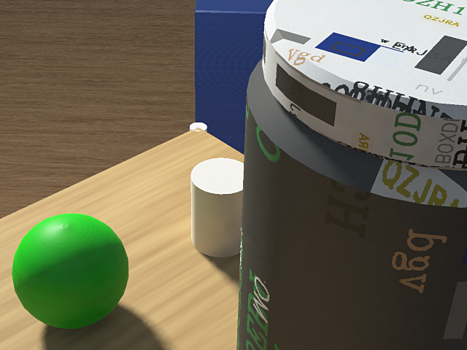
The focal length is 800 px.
Depth to the ball near (70, 270), please. No need to be exact.
Answer: Depth: 26cm.
Does the gap between the lens and the cap near (217, 206) exceed 60cm?
Answer: No
How long would a straight line from the spot at (263, 335) to the ball near (70, 270) be? No need to be exact.
Answer: Looks like 8cm.
Check: the spot at (290, 343) nearer than 40cm to camera?
Answer: Yes
Give me the depth of the spot at (263, 335). No need to be exact.
Answer: It's about 21cm away.
Hey, which is nearer the camera, the spot at (304, 192) or the spot at (238, 195)?
Answer: The nearer one is the spot at (304, 192).
Tell me the distance between the camera and the spot at (27, 119). No need to be exact.
Answer: Maybe 313cm.
